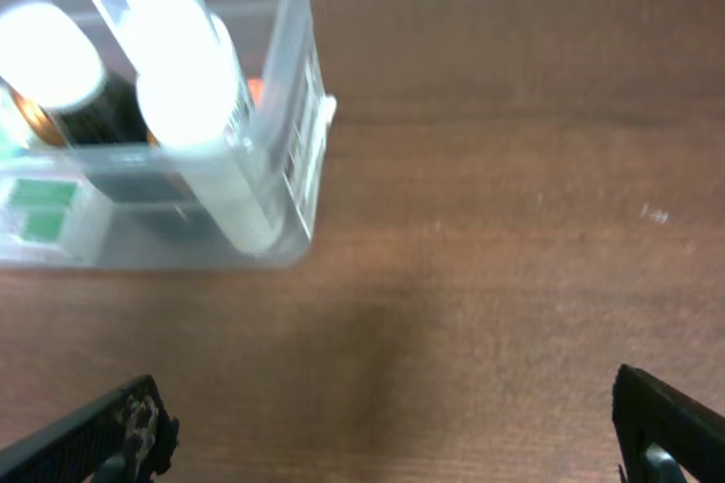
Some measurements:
how far left right up down to get on the white cap at pixel x=38, y=48 Left 11.2 cm; up 6.9 cm.
Does the container at pixel x=31, y=216 lie on the left-hand or right-hand side of the gripper? Left.
How deep is the white cap at pixel x=38, y=48 relative to the fingertips, in the gripper's pointing direction? 8.6 cm.
Looking down the gripper's axis, how far ahead of the tips is the container at pixel x=31, y=216? 12.7 cm.
